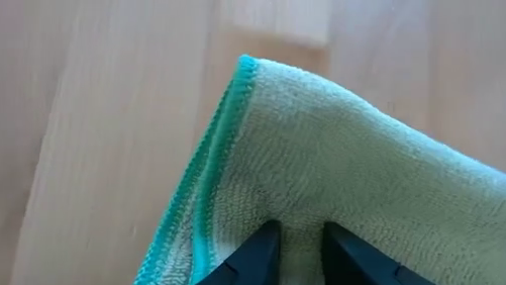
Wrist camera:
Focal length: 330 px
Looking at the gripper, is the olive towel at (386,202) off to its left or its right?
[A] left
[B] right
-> [B] right
